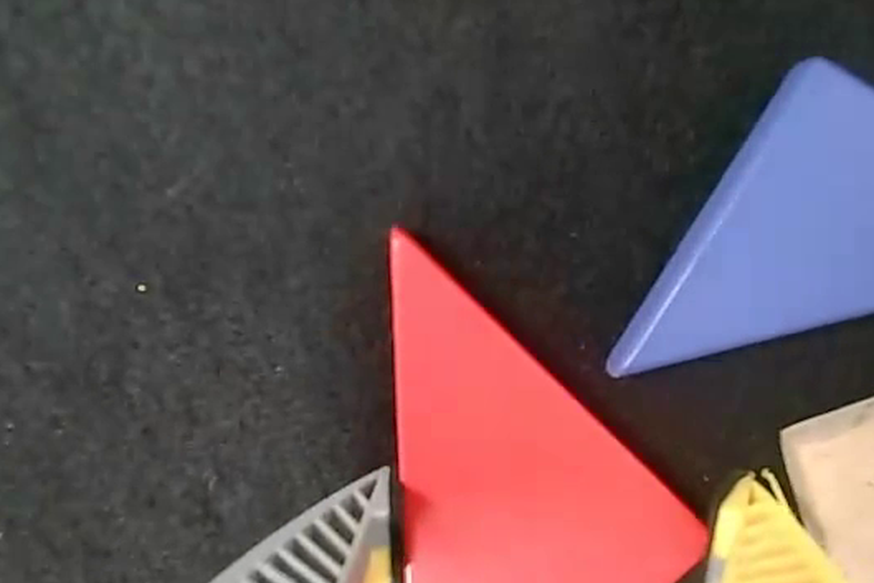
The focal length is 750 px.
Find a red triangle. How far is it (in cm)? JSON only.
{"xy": [499, 568], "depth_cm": 11.2}
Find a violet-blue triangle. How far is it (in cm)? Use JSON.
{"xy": [821, 222], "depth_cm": 9.7}
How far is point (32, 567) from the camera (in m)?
0.12
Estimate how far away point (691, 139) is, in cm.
9.8
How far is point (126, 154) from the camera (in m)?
0.10
